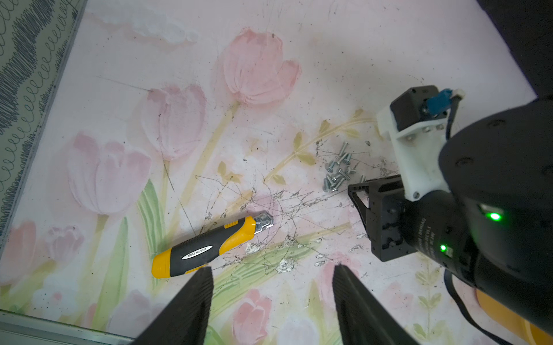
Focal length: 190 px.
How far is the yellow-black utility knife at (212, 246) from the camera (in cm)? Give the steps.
Physical size ≈ 3.2 cm
Opposite edges: (206, 232), (217, 256)
Apparent size = √((217 − 206)² + (256 − 232)²) = 26 px
Distance = focal length × physical size ÷ apparent size = 190 × 3.2 ÷ 26 = 23.4 cm
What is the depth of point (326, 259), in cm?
27.9
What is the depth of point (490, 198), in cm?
8.4
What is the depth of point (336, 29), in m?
0.301
